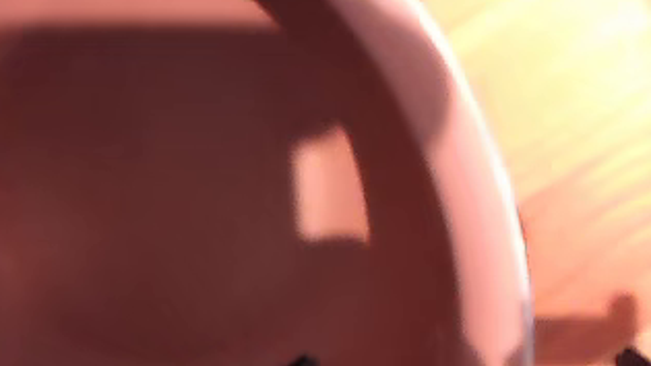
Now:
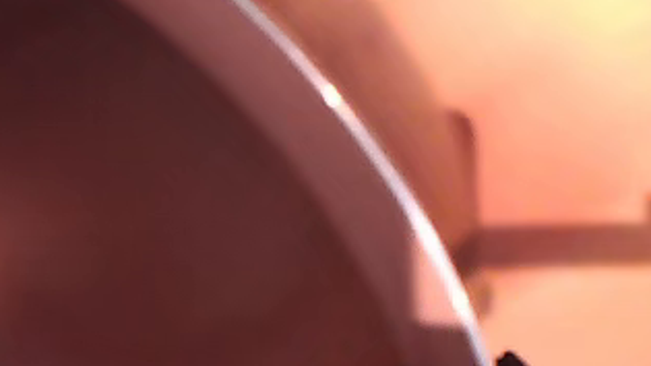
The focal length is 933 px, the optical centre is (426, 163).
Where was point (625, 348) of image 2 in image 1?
out of view
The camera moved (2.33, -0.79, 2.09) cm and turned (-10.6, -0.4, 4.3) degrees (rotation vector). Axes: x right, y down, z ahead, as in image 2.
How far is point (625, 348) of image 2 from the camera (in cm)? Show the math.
In image 1: out of view, so can't triangulate
Depth ≈ 21.6 cm
